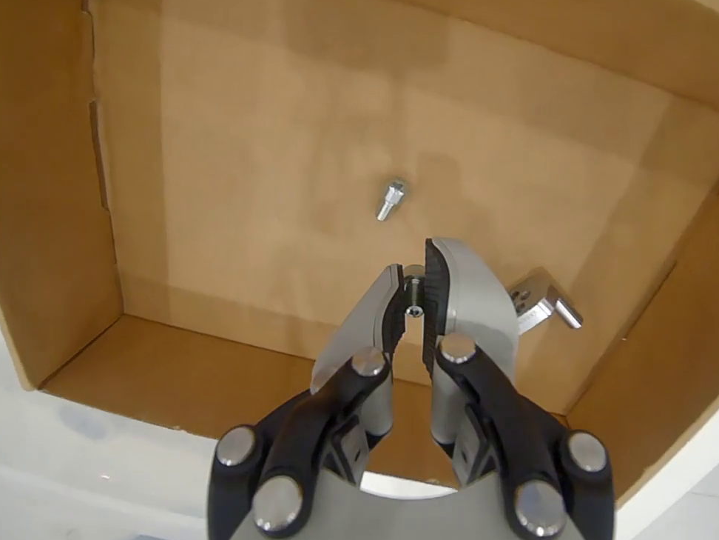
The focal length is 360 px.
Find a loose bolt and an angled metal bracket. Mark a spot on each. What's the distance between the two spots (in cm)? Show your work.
Loose bolt: at (389, 198), depth ≈ 16.9 cm
Angled metal bracket: at (544, 309), depth ≈ 17.6 cm
Gap across the image ≈ 9.3 cm
Depth gap = 17.6 − 16.9 = 0.7 cm
Distance = √(gap across the image² + depth gap²) = √(9.3² + 0.7²) = 9.3 cm
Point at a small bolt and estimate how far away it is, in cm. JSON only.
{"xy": [412, 296], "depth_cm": 12.6}
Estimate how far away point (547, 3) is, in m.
0.110
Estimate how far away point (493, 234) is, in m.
0.182
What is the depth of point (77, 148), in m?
0.150
